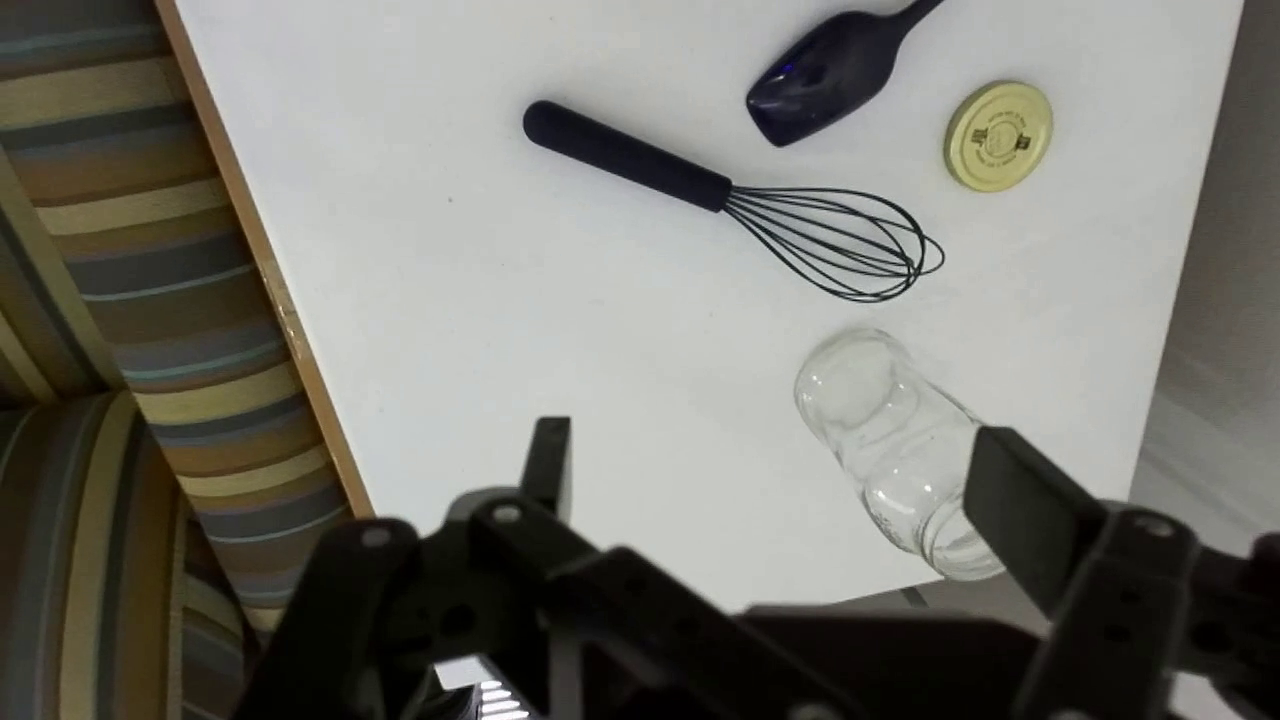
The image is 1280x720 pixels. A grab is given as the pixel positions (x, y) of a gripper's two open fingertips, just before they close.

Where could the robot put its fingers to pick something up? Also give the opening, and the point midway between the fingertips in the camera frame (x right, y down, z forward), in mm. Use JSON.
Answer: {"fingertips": [[657, 206], [686, 137]], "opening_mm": 44, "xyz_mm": [18, -113, 434]}

